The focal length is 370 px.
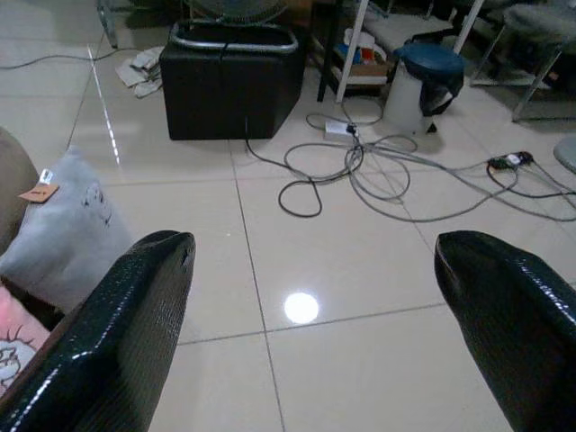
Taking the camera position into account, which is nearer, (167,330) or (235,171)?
(167,330)

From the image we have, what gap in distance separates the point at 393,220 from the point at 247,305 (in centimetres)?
53.6

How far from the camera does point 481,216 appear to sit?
3.929ft

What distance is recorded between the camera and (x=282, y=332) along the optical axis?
852 millimetres

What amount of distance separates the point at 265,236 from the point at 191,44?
62.0 centimetres

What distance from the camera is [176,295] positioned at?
87 mm

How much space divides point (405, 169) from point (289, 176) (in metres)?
0.435

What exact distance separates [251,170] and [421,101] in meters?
0.691

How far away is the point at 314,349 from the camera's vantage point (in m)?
0.834

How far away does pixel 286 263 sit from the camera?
982 millimetres

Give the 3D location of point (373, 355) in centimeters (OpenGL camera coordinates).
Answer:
(19.6, -32.9, -83.7)

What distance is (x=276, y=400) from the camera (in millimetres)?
754

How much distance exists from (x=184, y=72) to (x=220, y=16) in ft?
0.687

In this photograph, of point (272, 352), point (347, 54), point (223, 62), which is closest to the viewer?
point (272, 352)

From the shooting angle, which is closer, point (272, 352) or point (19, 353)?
point (19, 353)

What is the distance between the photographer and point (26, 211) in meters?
0.571

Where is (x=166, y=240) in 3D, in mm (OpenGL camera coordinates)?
(-28, -7, -86)

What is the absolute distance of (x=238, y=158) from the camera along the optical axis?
4.155 ft

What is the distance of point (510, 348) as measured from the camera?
72mm

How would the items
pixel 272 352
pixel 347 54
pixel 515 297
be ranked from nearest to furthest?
pixel 515 297, pixel 272 352, pixel 347 54

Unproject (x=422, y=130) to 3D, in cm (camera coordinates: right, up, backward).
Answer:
(54.7, 32.9, -148.1)

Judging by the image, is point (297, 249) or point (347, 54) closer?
point (297, 249)

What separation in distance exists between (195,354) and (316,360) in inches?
10.47
